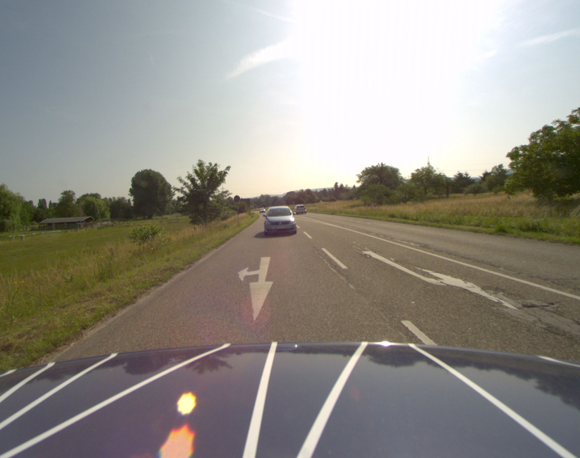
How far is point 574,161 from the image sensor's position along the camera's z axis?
68.8 feet

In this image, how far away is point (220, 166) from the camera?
23.6 m

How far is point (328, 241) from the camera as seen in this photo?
12.2 m

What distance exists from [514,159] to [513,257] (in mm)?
20694

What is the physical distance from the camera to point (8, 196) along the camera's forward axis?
55.9 m

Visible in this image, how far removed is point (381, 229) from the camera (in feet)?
51.0

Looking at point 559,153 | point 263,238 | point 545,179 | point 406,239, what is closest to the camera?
point 406,239

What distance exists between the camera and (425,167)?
64862mm

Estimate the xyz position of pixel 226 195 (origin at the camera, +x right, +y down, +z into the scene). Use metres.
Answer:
(-6.48, -3.42, 26.53)

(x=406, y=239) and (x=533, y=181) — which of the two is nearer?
(x=406, y=239)

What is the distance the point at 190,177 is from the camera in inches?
928

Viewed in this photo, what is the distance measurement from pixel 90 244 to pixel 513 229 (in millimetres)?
41078

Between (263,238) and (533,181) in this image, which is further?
(533,181)

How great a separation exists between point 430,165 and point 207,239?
216 ft

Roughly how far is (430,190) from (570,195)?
160 ft

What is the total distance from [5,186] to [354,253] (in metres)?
85.6

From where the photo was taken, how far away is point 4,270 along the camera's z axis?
19.4m

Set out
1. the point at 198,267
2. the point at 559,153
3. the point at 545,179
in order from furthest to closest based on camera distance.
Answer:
the point at 545,179 > the point at 559,153 > the point at 198,267

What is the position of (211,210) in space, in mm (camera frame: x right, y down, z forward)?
(-7392, -1736, 24340)

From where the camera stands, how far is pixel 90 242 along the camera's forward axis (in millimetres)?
34652

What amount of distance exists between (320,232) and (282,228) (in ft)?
7.88

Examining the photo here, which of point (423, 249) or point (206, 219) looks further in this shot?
point (206, 219)

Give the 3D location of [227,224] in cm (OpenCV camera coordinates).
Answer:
(-591, -44, 2476)
